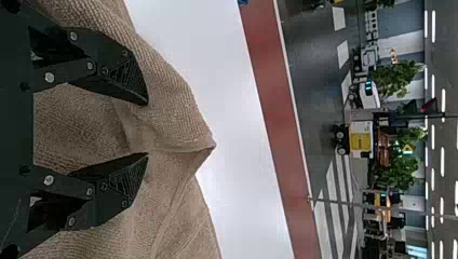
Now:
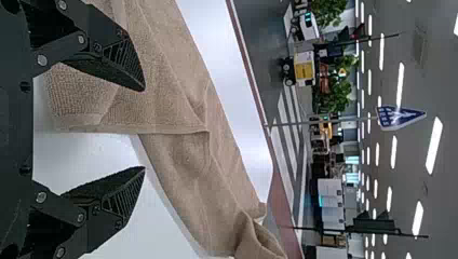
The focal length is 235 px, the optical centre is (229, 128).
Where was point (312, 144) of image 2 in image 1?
[365, 223]
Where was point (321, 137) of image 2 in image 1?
[376, 218]
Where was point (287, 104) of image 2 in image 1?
[338, 174]
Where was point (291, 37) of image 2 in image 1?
[348, 104]
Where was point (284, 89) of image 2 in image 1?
[336, 157]
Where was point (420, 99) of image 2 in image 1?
out of view
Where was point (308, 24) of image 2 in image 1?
[368, 92]
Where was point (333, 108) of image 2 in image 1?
[393, 184]
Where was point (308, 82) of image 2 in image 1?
[364, 154]
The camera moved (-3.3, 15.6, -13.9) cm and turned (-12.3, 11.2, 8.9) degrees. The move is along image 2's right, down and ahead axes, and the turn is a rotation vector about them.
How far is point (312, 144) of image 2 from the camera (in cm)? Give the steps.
In image 1: (365, 223)
Lens distortion: small
With the camera's turn undone = (365, 223) rotated by (12.3, -11.2, -8.9) degrees = (312, 147)
Shift in y = 147 - 144 = 3 px, too small to triangulate
Depth by eye: about 838.6 cm
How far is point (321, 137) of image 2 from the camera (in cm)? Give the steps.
In image 1: (376, 218)
Lens distortion: small
With the camera's turn undone = (376, 218) rotated by (12.3, -11.2, -8.9) degrees = (320, 141)
Shift in y = 141 - 137 = 4 px, too small to triangulate
Depth by eye: about 814.3 cm
